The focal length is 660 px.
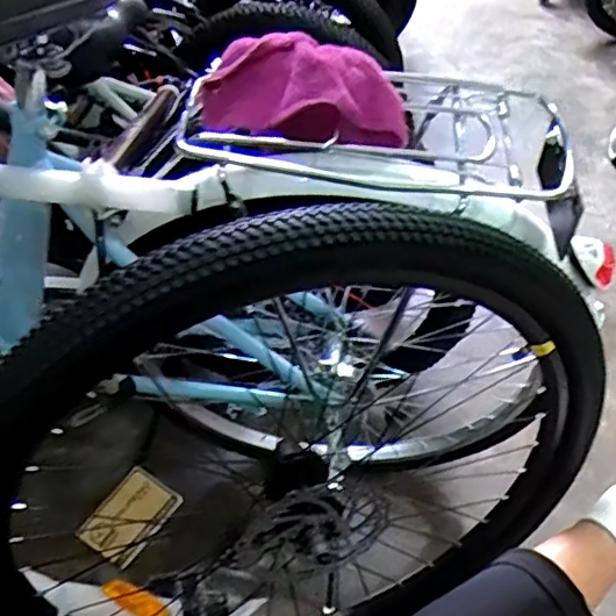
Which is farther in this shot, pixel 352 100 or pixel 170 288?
pixel 352 100

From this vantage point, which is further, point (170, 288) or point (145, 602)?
point (145, 602)

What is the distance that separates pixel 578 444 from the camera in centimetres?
70.5

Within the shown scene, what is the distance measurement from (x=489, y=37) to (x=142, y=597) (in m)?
2.312

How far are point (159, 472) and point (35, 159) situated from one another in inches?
23.35

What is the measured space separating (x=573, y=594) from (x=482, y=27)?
2281mm

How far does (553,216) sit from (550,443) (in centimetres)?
24.2

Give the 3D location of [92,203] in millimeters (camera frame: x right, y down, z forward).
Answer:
(-189, -91, 575)

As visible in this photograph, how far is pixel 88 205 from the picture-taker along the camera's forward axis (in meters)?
0.574

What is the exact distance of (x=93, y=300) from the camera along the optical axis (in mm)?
435

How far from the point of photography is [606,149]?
181.0cm

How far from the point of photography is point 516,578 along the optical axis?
2.125ft

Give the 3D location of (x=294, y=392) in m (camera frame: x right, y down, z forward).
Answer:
(-0.016, 0.103, 0.805)

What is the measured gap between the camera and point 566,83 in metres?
2.142

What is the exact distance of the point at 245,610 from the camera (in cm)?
75.1

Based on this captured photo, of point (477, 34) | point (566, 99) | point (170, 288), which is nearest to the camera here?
point (170, 288)

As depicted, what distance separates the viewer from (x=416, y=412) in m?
1.015

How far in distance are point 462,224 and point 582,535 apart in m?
0.381

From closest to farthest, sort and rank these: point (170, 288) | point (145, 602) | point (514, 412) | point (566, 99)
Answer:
point (170, 288) < point (145, 602) < point (514, 412) < point (566, 99)

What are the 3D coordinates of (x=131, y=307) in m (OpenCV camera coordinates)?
(-0.116, 0.000, 0.433)

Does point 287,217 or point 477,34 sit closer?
point 287,217

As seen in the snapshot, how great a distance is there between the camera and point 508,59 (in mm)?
2301

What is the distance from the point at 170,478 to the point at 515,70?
1.869 metres
